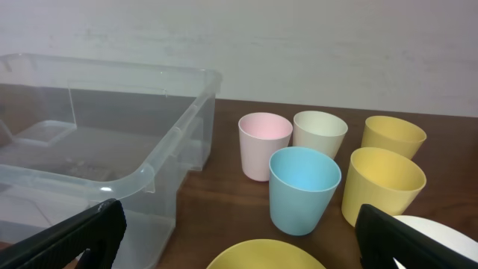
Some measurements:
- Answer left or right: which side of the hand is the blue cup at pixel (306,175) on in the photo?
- right
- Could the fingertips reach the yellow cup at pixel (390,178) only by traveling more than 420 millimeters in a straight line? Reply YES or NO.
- NO
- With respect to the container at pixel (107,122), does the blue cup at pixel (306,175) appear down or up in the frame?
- down
